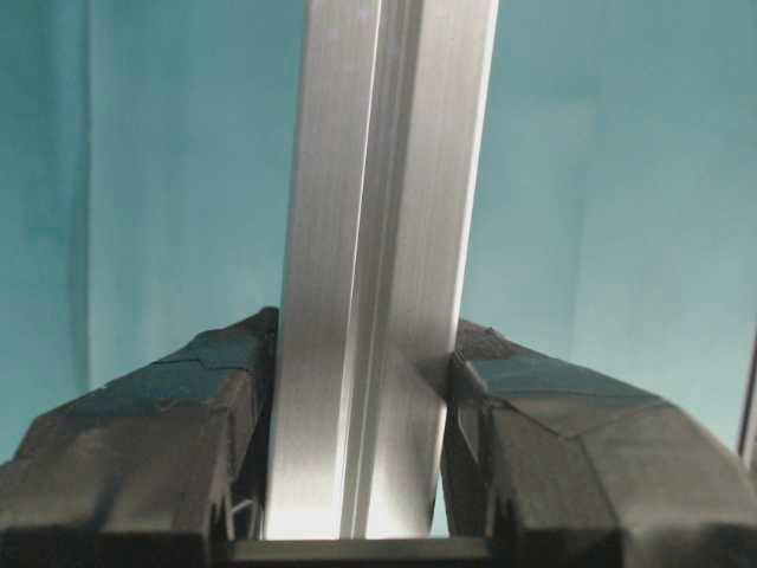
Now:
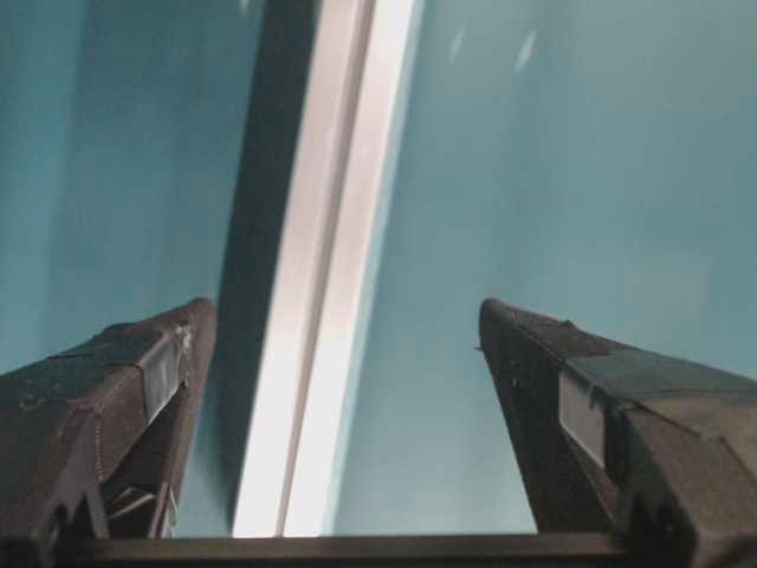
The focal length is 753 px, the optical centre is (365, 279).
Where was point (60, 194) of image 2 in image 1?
[199, 139]
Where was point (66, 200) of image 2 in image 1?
[203, 142]
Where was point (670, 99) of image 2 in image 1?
[568, 45]
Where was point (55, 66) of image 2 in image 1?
[188, 63]
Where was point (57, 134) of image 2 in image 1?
[193, 104]
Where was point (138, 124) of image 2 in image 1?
[240, 93]
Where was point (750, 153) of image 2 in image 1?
[623, 74]
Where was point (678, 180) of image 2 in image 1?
[576, 96]
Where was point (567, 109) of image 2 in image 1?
[501, 57]
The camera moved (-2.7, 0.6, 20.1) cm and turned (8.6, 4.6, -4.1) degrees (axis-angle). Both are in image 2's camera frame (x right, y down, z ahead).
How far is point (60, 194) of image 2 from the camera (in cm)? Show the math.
Match in image 1: (199, 139)
Lens distortion: small
With the camera's turn undone = (199, 139) rotated by (-8.6, -4.6, 4.1) degrees = (144, 238)
Disparity in x = 144 - 60 = 84 px
Pixels from centre = 144 - 365 = -221 px
Depth = (focal length × move right - pixels from centre × move ahead) / disparity = (753 × (-2.7) - (-221) × 20.1) / 84 = (-2033.1 - (-4442.1)) / 84 = 2409 / 84 = 28.7 cm
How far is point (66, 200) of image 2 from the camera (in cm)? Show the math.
Match in image 1: (203, 142)
Lens distortion: small
With the camera's turn undone = (203, 142) rotated by (-8.6, -4.6, 4.1) degrees = (148, 242)
Disparity in x = 148 - 66 = 82 px
Pixels from centre = 148 - 365 = -217 px
Depth = (focal length × move right - pixels from centre × move ahead) / disparity = (753 × (-2.7) - (-217) × 20.1) / 82 = (-2033.1 - (-4361.7)) / 82 = 2328.6 / 82 = 28.4 cm
